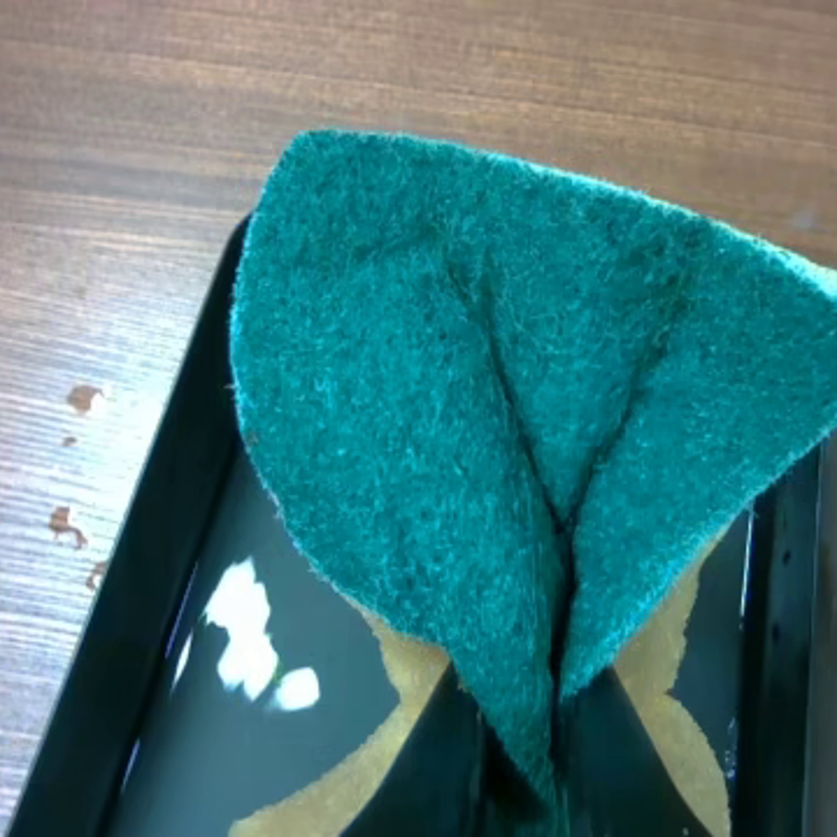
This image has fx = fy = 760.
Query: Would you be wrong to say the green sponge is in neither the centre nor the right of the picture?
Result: Yes.
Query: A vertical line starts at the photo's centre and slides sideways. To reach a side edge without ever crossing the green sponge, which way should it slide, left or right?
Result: Left.
